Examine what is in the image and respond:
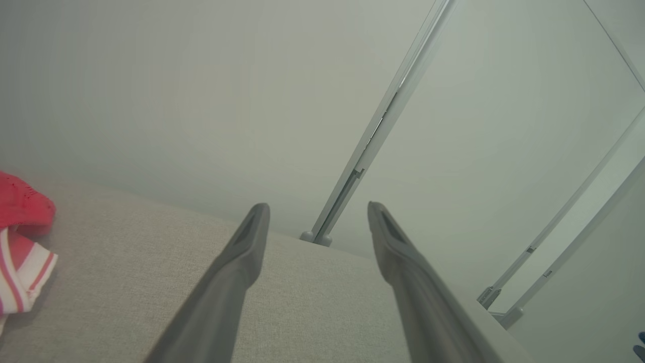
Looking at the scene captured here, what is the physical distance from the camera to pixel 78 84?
1.649 feet

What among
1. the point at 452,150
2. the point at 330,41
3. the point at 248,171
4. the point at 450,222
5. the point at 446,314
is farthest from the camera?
the point at 450,222

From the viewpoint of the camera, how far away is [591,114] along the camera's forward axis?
0.886 m

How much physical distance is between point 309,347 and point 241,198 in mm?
512

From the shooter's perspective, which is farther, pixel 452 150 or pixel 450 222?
pixel 450 222

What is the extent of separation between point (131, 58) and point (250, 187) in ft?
1.295

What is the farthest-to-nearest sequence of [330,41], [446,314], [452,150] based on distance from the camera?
1. [452,150]
2. [330,41]
3. [446,314]

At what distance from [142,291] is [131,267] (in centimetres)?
3.8

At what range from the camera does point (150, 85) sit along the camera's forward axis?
0.542 m

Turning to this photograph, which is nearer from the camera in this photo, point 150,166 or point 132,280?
point 132,280

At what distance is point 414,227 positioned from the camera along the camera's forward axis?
3.058ft

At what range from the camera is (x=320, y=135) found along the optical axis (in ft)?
2.285

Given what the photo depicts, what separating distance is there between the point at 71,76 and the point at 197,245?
500 millimetres

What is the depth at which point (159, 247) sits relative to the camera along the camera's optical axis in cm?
31.5

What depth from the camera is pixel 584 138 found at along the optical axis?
0.930 metres

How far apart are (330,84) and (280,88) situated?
5.13 inches

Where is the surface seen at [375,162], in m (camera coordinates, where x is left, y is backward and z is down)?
(-0.165, -0.783, -0.098)

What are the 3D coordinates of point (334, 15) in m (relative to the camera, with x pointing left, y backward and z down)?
(-0.027, -0.579, -0.424)

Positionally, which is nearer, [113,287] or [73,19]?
[113,287]

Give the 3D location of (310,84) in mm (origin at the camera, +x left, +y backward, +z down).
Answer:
(33, -631, -280)

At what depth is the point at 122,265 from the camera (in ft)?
0.878

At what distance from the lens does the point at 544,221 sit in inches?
42.79

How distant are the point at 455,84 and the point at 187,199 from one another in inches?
33.21
